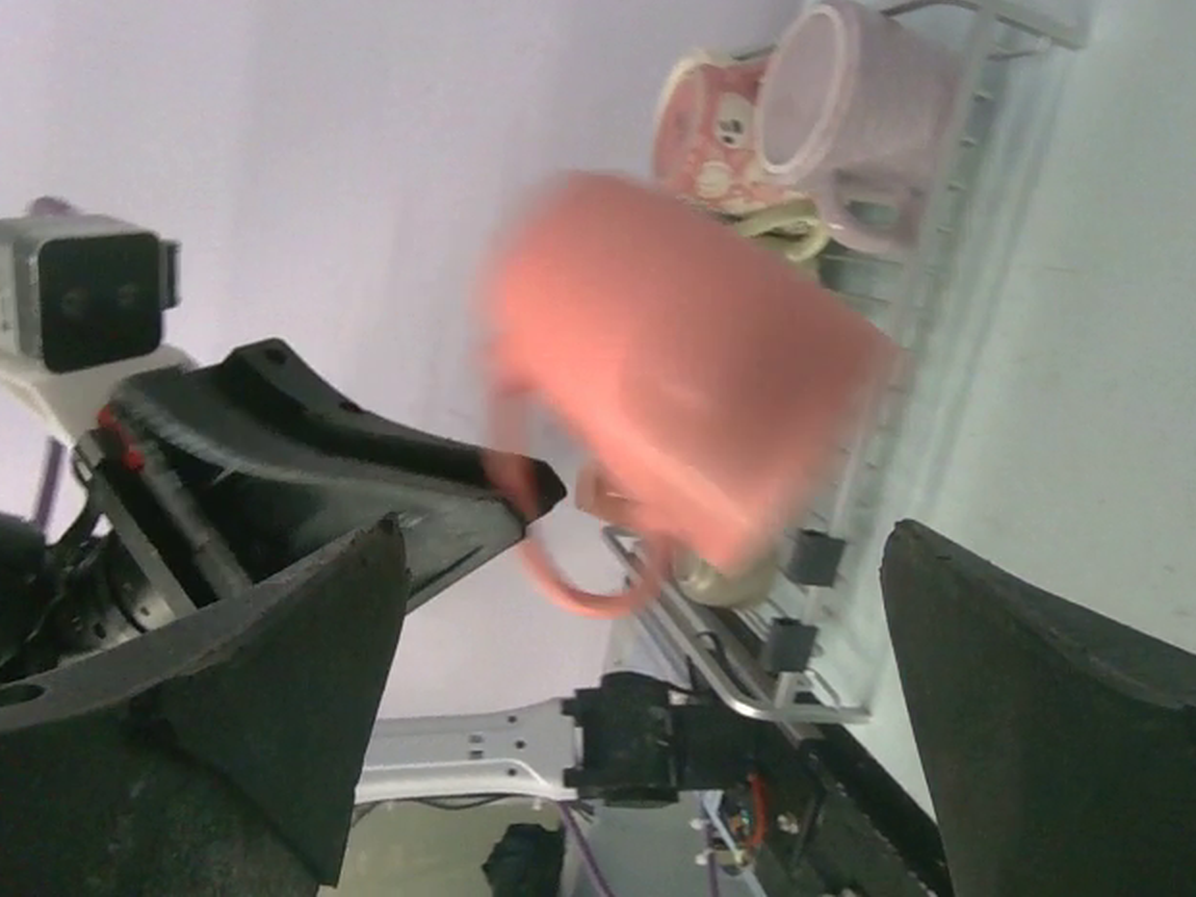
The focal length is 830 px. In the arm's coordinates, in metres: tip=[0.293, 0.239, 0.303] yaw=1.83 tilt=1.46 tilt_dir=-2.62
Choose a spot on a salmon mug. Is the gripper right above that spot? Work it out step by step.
Salmon mug: at (773, 376)
Going straight down, the gripper lands: right of the image
Error right in the image ≈ 0.008 m (measured in the arm's xy plane; from this camera angle, the point appears left of the landing spot)
Error up in the image ≈ 0.031 m
Image right, in the arm's axes = (cos(yaw), sin(yaw)) = (cos(1.83), sin(1.83)) = (-0.256, 0.967)
Image up, in the arm's axes = (-sin(yaw), cos(yaw)) = (-0.967, -0.256)
Move = error right × image right + error up × image up = 0.008 × (-0.256, 0.967) + 0.031 × (-0.967, -0.256) = (-0.032, 0.000) m
New position = tip + move = (0.293, 0.239) + (-0.032, 0.000) = (0.261, 0.239) m
Length of the move = √((-0.032)² + 0.000²) = 0.032 m
Lined up (within 0.02 m)? 0.032 ≥ 0.02, so no
